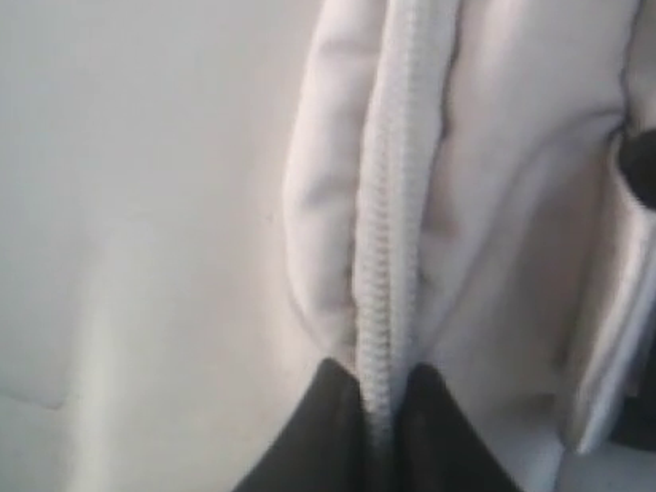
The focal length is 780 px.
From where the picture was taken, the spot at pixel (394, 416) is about 4 inches away.
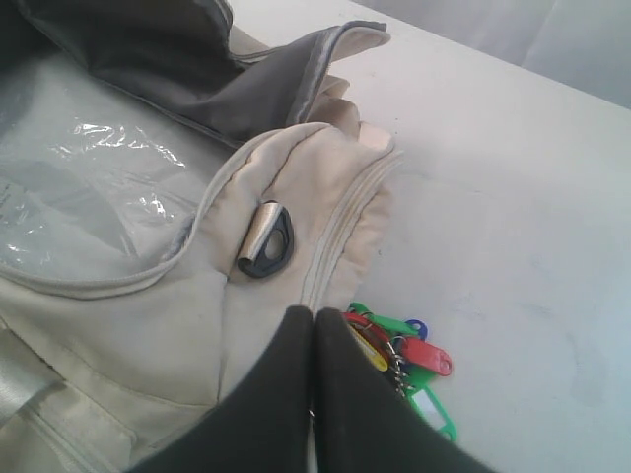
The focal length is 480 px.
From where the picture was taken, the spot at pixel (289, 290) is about 11 inches away.
